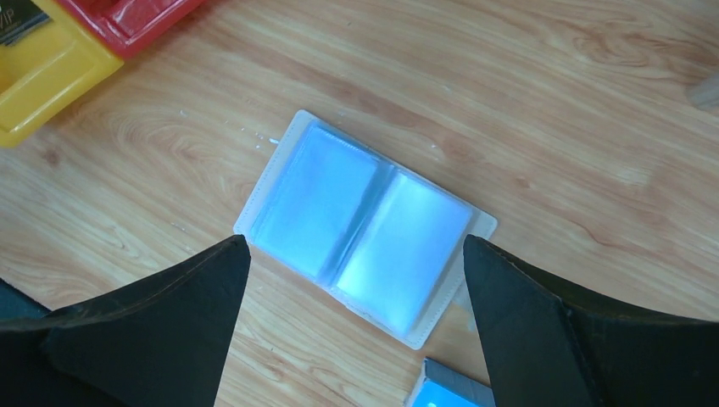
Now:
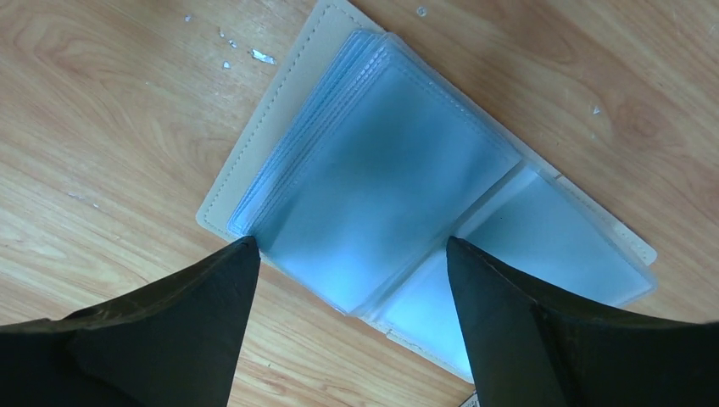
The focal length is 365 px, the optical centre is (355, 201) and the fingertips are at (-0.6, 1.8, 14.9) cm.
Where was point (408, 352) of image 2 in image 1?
[364, 323]
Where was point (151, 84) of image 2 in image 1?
[222, 159]
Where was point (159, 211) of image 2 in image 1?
[215, 228]
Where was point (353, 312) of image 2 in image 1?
[321, 282]
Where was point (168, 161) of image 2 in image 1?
[224, 198]
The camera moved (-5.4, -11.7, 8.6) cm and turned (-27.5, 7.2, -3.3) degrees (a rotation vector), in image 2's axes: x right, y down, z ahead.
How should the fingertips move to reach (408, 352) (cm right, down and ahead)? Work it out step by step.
Same point in image 1: (364, 323)
Lens distortion: small
With the camera's turn undone = (364, 323) rotated by (27.5, -7.2, 3.3) degrees = (316, 142)
Disparity in y = 142 - 352 = -210 px
Pixels from centre = 142 - 201 = -59 px
Depth = (focal length · move down - pixels from centre · move ahead) / disparity = (365 · (-11.7) - (-59) · 8.6) / (-210) = (-4270.5 - (-507.4)) / (-210) = -3763.1 / (-210) = 17.9 cm
Right of the camera = (x - centre x) · depth / focal length = (408 - 355) · 17.9 / 365 = 2.6 cm
Down from the camera = (y - centre y) · depth / focal length = (352 - 201) · 17.9 / 365 = 7.4 cm
Offset = (right, down, depth) - fingertips = (2.6, 7.4, 17.9) - (-0.6, 1.8, 14.9) = (3.2, 5.6, 3.0) cm
Is that point where the fingertips would close? no
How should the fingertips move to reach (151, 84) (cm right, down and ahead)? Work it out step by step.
Same point in image 1: (222, 159)
Lens distortion: small
With the camera's turn undone = (222, 159) rotated by (27.5, -7.2, 3.3) degrees = (140, -69)
Disparity in y = -69 - 84 = -153 px
Pixels from centre = -69 - 201 = -270 px
Depth = (focal length · move down - pixels from centre · move ahead) / disparity = (365 · (-11.7) - (-270) · 8.6) / (-153) = (-4270.5 - (-2322)) / (-153) = -1948.5 / (-153) = 12.7 cm
Right of the camera = (x - centre x) · depth / focal length = (151 - 355) · 12.7 / 365 = -7.1 cm
Down from the camera = (y - centre y) · depth / focal length = (84 - 201) · 12.7 / 365 = -4.1 cm
Offset = (right, down, depth) - fingertips = (-7.1, -4.1, 12.7) - (-0.6, 1.8, 14.9) = (-6.5, -5.9, -2.2) cm
Is that point where the fingertips would close? no
